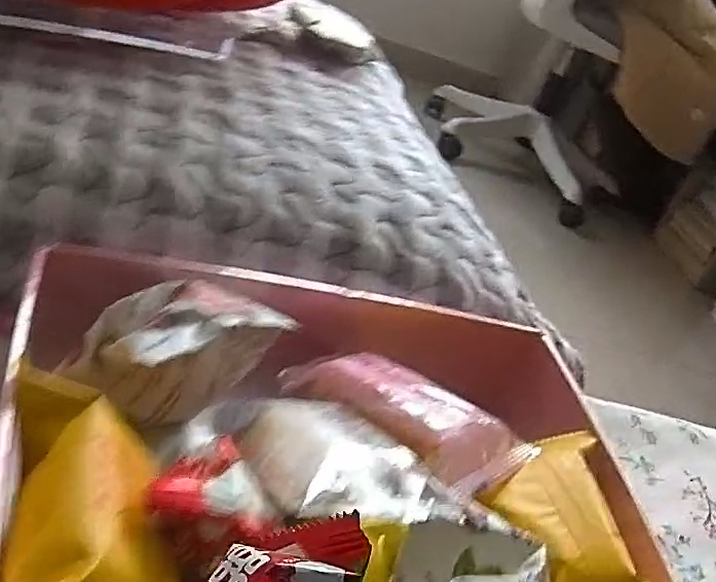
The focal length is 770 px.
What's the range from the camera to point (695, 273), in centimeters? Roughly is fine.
181 centimeters

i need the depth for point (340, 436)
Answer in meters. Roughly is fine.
0.25 meters

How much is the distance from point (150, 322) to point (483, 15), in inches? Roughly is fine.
89 inches

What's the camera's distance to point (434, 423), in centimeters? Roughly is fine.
30 centimeters

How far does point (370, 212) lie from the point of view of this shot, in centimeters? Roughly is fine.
39 centimeters

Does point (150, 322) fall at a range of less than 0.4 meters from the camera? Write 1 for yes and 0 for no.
1

